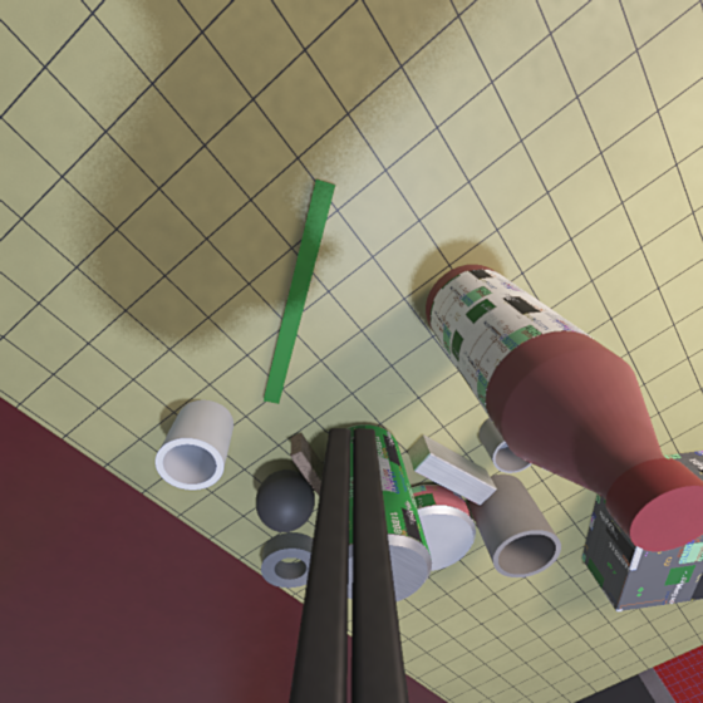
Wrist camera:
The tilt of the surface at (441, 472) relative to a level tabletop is 0 degrees.
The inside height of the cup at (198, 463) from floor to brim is 4.4 cm.
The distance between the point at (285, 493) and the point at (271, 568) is 11.9 cm.
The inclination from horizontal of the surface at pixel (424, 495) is 90 degrees.
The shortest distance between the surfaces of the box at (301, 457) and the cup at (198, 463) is 4.9 cm.
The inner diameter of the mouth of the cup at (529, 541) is 5.1 cm.
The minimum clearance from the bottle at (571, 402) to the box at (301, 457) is 14.1 cm.
